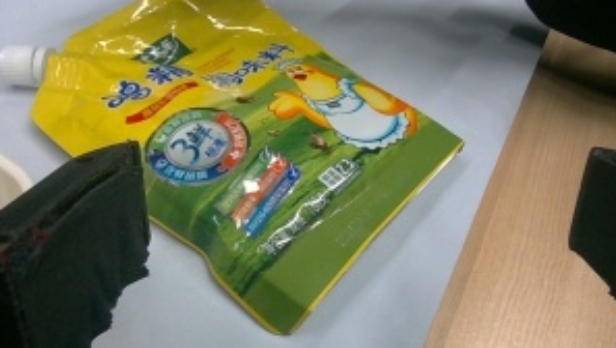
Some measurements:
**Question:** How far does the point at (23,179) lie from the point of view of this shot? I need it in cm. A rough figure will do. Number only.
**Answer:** 12

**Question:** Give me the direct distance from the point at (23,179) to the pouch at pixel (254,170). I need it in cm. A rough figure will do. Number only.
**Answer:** 8

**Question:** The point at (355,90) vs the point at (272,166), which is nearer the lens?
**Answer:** point at (272,166)

